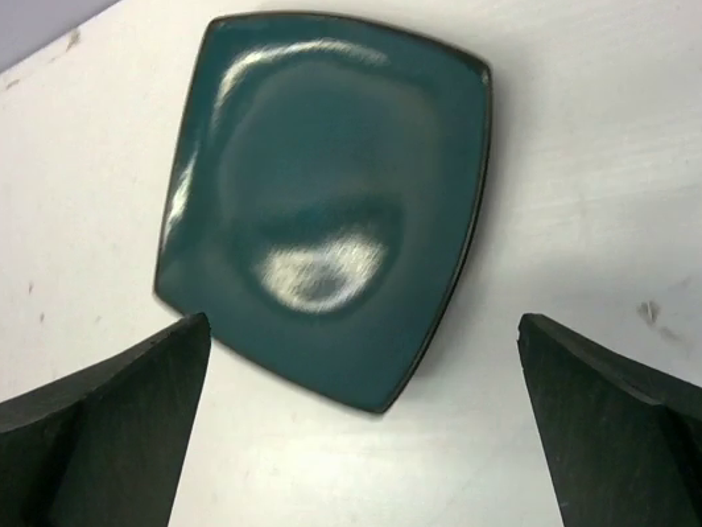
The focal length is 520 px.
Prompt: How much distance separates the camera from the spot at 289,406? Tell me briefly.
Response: Estimated at 29.9cm.

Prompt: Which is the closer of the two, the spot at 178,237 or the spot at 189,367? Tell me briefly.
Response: Looks like the spot at 189,367.

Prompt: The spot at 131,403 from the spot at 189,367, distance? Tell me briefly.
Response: About 3.3cm.

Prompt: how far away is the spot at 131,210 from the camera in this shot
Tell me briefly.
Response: That's 35.9cm.

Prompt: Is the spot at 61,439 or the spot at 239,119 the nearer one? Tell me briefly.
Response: That would be the spot at 61,439.

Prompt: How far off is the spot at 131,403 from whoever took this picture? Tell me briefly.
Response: Estimated at 10.2cm.

